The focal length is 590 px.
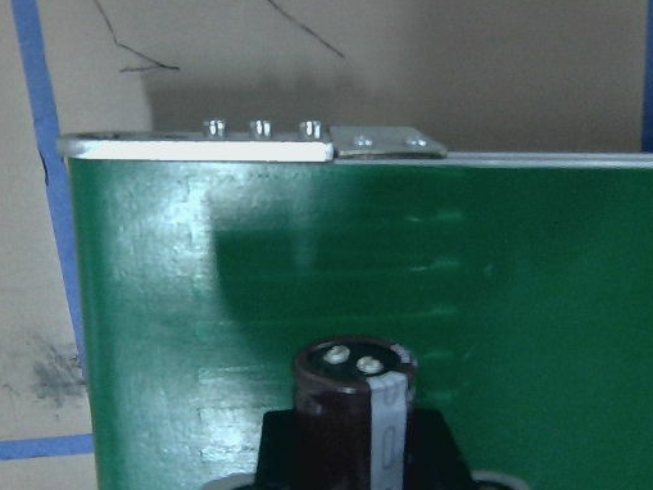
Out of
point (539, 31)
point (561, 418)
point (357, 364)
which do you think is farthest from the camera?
point (539, 31)

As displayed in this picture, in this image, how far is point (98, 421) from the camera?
0.643ft

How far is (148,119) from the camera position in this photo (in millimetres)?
237

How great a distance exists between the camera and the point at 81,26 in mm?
228

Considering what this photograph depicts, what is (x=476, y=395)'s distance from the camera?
0.193 meters

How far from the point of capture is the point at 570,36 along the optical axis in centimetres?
23.1

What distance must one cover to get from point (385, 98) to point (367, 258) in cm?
8.5

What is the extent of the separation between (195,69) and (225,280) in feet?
0.320

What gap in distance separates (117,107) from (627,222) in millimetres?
189

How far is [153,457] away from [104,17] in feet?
0.541

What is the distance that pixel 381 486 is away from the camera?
0.474 ft

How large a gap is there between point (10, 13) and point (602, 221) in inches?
8.92

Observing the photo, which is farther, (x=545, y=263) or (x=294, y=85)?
(x=294, y=85)

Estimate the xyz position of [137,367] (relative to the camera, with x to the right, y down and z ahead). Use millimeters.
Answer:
(-60, 39, 189)

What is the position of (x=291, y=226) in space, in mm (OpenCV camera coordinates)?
(-10, -6, 177)

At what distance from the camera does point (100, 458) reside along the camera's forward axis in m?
0.200

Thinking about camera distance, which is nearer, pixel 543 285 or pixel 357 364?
pixel 357 364

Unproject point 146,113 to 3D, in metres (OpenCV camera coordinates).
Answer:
(-0.073, -0.053, 0.237)

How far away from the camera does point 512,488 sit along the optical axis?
12.1 centimetres

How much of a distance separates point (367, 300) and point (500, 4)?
0.426 feet

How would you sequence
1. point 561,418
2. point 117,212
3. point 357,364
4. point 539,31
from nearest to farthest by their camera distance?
point 357,364
point 117,212
point 561,418
point 539,31

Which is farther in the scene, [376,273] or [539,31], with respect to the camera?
[539,31]

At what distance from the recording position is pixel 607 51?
233 mm
